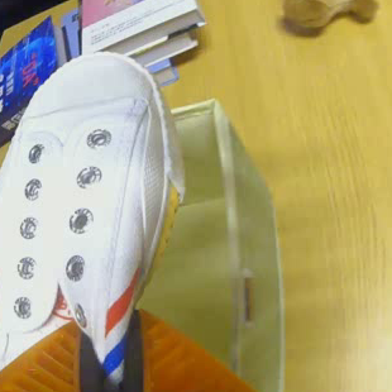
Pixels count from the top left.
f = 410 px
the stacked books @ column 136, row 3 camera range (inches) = 19
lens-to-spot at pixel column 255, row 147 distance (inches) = 18
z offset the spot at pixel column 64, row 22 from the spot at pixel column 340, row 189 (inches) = 10
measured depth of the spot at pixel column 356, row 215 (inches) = 15
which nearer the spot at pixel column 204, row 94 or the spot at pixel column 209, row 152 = spot at pixel column 209, row 152
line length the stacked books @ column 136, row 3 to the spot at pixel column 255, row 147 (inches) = 10
